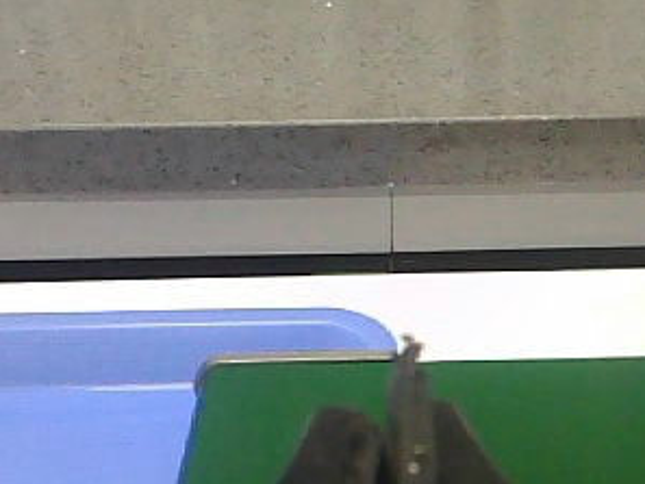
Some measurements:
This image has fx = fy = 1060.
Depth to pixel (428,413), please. Roughly 10.5 cm from the viewpoint.
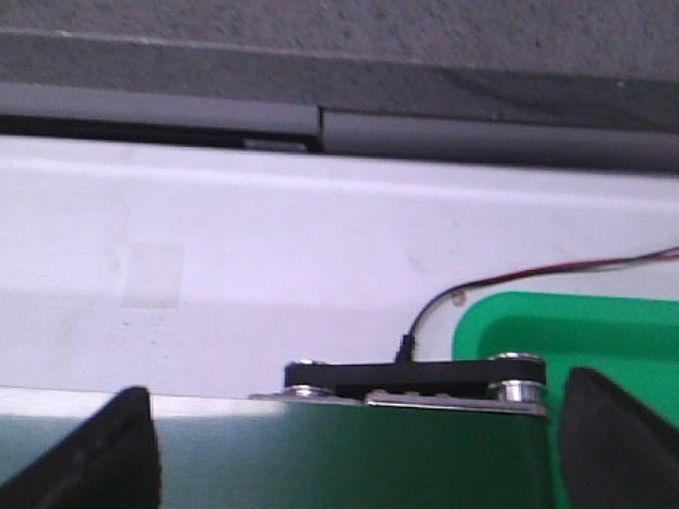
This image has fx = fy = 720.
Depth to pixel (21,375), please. Roughly 37.9 cm from the viewpoint.
